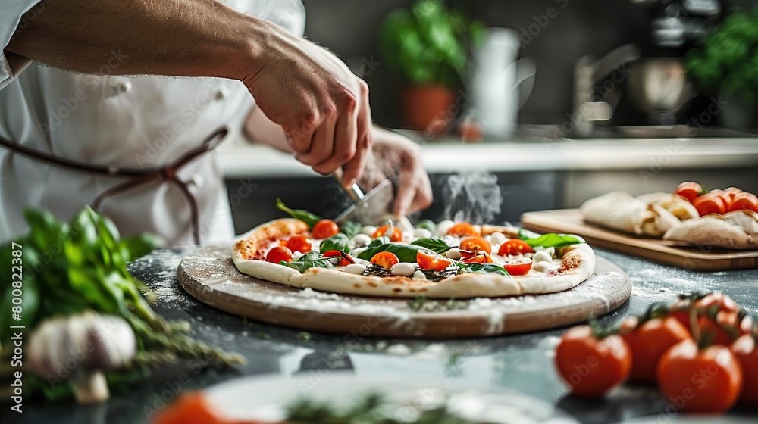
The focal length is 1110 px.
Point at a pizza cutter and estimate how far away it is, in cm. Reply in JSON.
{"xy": [366, 202], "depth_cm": 112.0}
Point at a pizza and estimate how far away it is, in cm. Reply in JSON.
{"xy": [411, 259], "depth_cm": 94.7}
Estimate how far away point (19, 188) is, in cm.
113.8
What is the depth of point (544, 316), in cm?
82.9
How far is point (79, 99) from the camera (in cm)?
112.2
